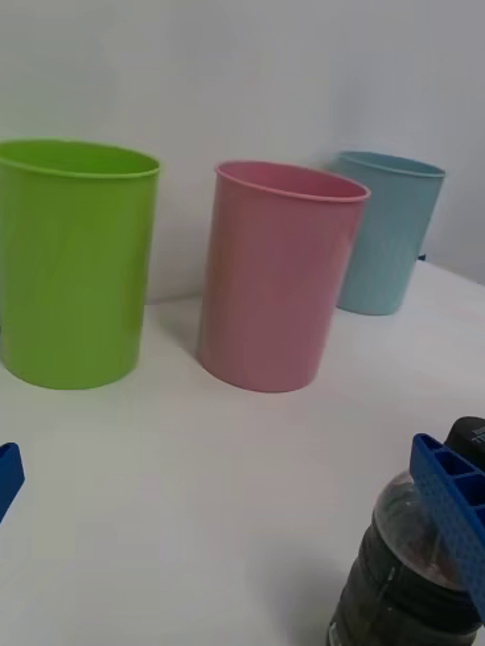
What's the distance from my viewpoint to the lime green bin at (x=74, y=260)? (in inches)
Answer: 18.5 in
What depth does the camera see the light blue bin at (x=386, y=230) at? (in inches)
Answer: 29.8 in
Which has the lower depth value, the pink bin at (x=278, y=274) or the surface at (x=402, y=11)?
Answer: the pink bin at (x=278, y=274)
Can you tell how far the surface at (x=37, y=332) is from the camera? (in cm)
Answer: 50.3 cm
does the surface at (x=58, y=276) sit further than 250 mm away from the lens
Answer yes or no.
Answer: yes
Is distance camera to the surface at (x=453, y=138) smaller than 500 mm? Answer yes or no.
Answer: no
